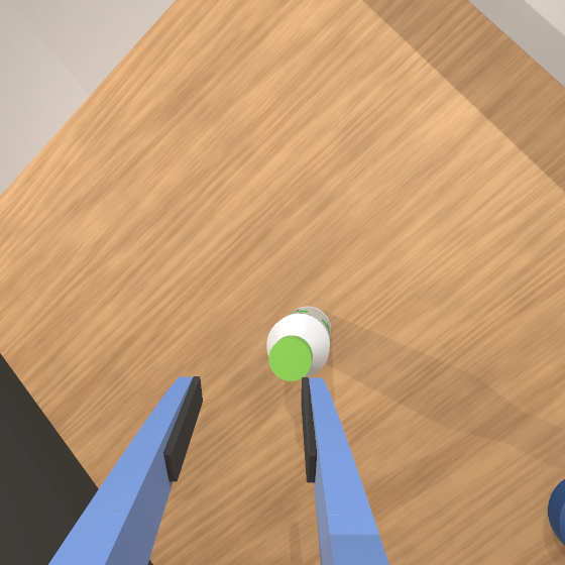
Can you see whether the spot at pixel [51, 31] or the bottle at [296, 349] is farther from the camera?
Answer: the spot at pixel [51, 31]
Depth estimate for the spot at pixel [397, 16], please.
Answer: 35.0 centimetres
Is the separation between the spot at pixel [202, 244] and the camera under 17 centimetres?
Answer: no
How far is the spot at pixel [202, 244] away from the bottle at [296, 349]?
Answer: 21.9 centimetres
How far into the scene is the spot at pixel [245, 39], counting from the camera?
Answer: 37.8 centimetres
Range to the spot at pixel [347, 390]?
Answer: 35.8 centimetres
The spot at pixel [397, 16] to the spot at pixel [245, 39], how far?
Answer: 17.3 centimetres
